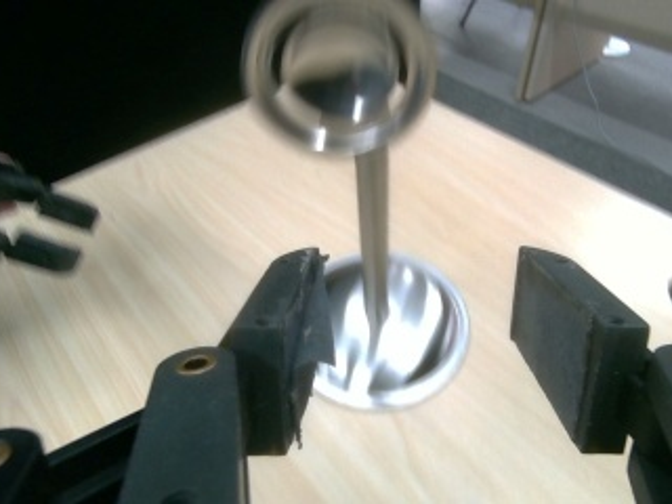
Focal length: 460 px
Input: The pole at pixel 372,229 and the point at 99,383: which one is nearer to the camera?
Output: The pole at pixel 372,229 is nearer the lens.
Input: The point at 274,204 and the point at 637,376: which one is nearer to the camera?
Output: The point at 637,376 is nearer the lens.
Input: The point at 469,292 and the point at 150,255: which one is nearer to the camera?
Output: The point at 469,292 is nearer the lens.
